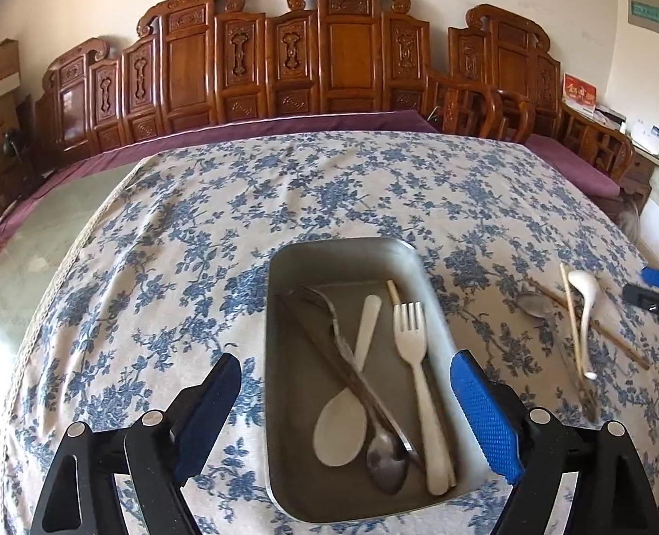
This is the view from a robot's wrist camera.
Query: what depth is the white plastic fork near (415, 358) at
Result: 219 millimetres
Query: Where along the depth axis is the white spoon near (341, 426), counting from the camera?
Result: 176 millimetres
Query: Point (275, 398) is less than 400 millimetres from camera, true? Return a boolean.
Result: true
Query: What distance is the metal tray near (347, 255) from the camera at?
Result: 266 millimetres
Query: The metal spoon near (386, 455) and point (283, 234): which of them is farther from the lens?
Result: point (283, 234)
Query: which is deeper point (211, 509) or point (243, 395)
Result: point (243, 395)
